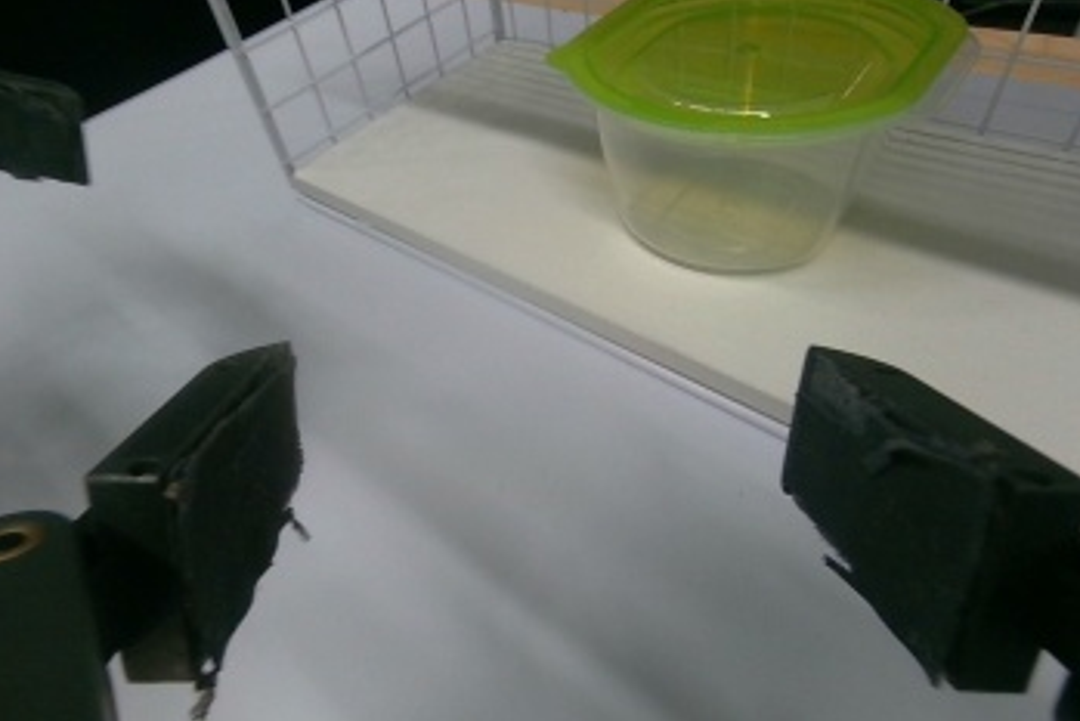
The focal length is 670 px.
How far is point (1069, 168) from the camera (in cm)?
22.6
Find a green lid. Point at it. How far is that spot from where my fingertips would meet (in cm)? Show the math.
Where the fingertips would meet: at (528, 407), depth ~ 11.2 cm
Green lid: at (762, 60), depth ~ 20.9 cm
Ahead = object depth - fingertip depth = 20.9 - 11.2 = 9.7 cm
Right of the fingertips ~ 8.1 cm
Down from the fingertips ~ -10.1 cm
Total distance = sqrt(ahead**2 + right**2 + down**2) = sqrt(9.7**2 + 8.1**2 + (-10.1)**2) = 16.2 cm
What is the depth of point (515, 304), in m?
0.248
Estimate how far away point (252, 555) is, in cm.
8.0
